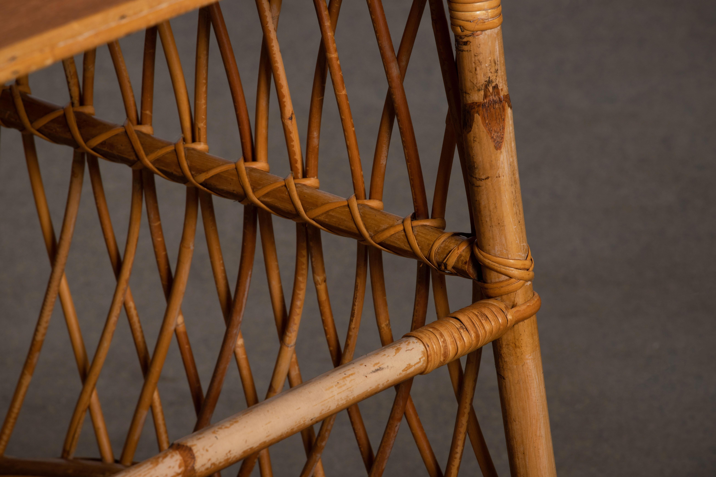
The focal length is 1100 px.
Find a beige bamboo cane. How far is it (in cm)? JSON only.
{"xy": [65, 294], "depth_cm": 78.7}
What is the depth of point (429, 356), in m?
0.537
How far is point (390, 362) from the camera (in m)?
0.528
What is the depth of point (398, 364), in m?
0.530
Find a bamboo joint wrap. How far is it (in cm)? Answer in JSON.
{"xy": [470, 330], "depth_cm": 54.4}
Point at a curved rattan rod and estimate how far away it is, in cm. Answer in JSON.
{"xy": [157, 224], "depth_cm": 73.5}
